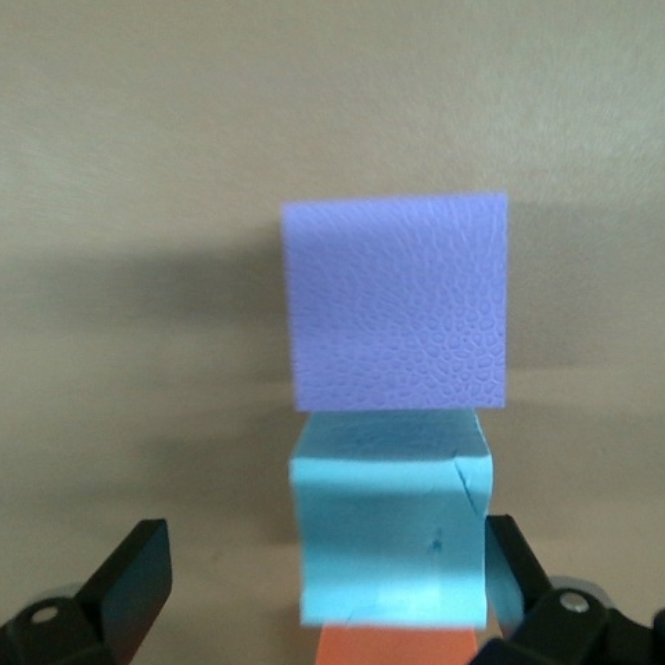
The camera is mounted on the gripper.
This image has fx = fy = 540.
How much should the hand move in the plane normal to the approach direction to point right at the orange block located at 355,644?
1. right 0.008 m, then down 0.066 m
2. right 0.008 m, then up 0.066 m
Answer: 1
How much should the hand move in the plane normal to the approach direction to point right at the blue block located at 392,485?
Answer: Right 0.019 m, then up 0.017 m.
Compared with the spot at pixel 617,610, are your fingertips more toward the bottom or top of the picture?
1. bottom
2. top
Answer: 2
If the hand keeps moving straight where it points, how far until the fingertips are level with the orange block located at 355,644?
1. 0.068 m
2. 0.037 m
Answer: 2
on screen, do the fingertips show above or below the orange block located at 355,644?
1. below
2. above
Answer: 2
